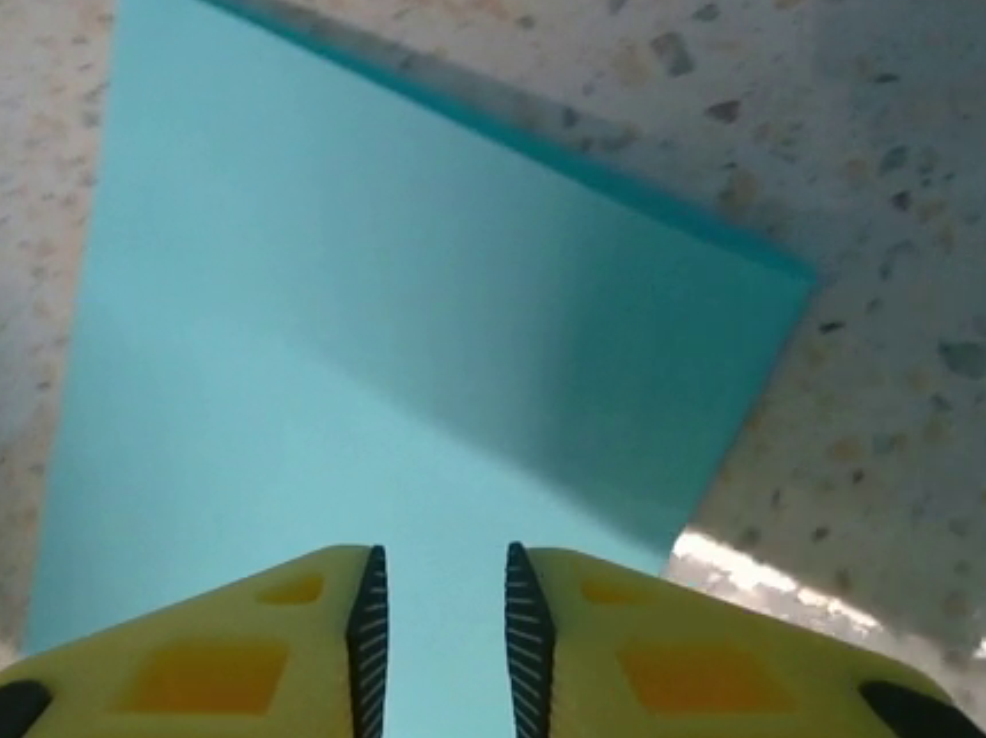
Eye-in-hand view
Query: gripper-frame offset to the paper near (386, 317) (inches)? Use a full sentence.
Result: From the current fingertip position, the paper near (386, 317) is reached by moving 0.3 in to the left, 0.6 in up and 1.2 in forward.
